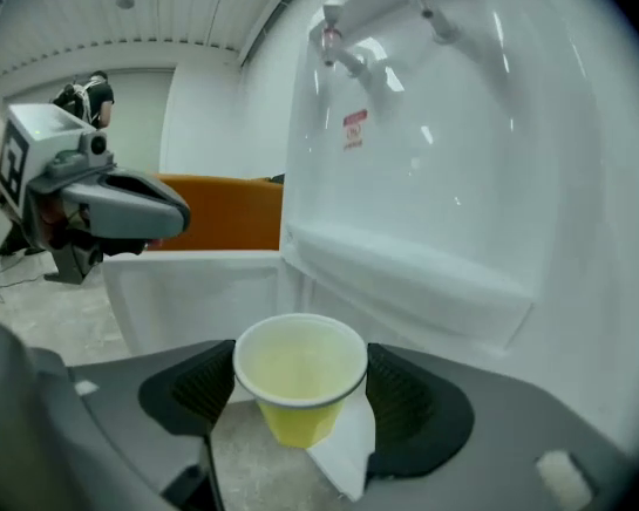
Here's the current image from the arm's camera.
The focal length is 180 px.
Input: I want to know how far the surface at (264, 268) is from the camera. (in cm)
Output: 26.8 cm.
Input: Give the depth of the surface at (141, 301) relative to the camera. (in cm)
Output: 18.1 cm.
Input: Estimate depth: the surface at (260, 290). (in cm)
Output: 27.3 cm.
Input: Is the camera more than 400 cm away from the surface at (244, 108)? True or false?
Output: False.
